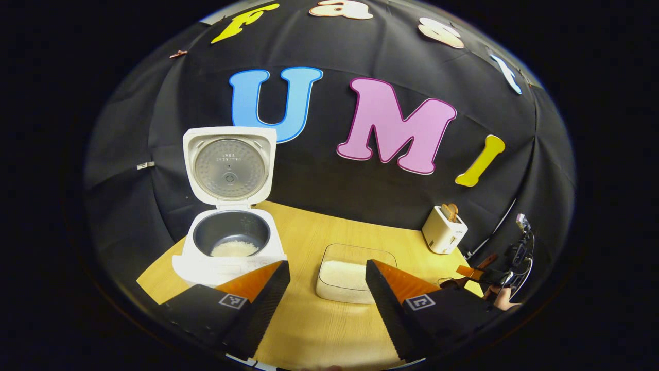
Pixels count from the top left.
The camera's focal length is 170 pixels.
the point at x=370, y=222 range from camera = 71cm
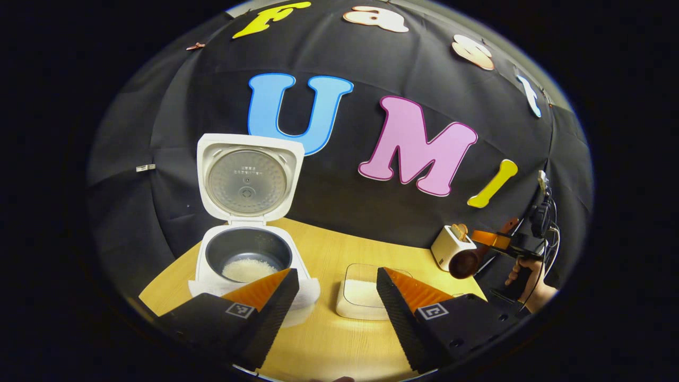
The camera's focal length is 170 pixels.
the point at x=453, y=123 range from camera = 39cm
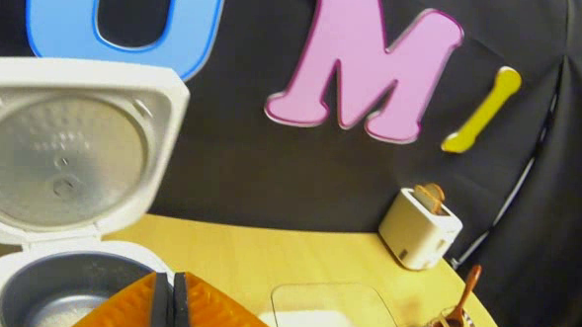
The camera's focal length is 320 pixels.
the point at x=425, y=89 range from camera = 59cm
